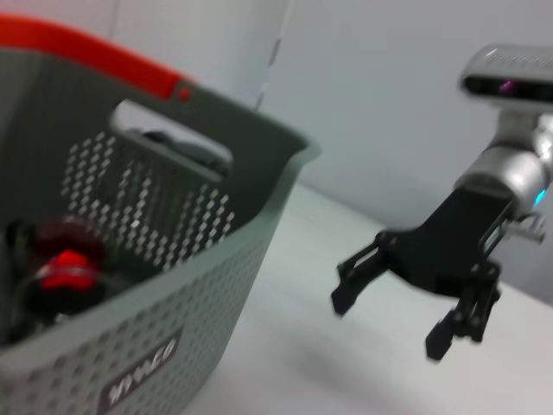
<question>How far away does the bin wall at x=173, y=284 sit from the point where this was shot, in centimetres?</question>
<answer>21.1</answer>
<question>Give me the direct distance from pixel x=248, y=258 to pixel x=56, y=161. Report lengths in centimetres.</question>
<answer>22.2</answer>
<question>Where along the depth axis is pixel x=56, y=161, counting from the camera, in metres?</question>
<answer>0.450</answer>
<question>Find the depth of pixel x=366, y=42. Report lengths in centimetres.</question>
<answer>79.6</answer>
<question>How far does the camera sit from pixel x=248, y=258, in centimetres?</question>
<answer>32.2</answer>
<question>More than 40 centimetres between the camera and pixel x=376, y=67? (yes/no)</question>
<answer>Yes.</answer>
